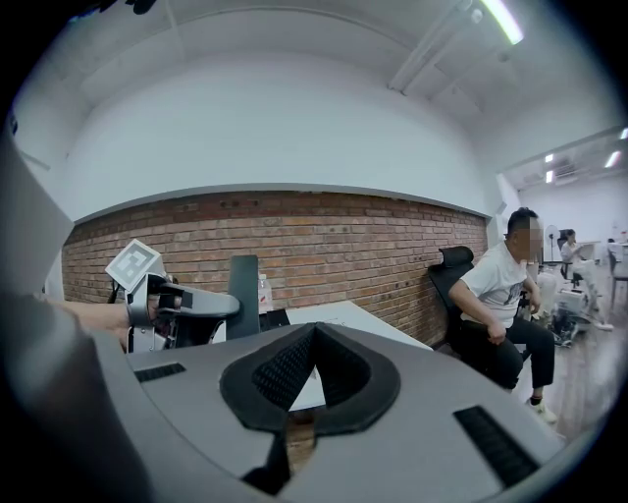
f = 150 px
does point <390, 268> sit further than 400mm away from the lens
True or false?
true
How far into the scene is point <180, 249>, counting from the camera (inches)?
27.6in
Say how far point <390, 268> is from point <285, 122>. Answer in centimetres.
120.4cm
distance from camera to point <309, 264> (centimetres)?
87.3cm
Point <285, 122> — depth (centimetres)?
74.0cm
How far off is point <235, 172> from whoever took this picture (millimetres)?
666mm
